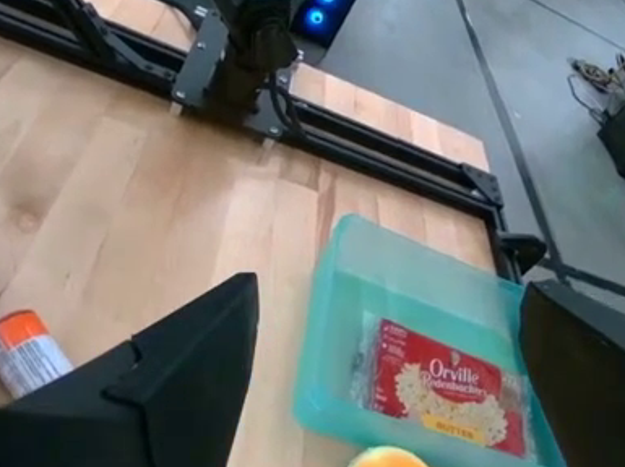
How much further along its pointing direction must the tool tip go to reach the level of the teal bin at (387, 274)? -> 15.0 inches.
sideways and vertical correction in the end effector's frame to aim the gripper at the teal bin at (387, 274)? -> Right by 1.3 inches and down by 7.8 inches.
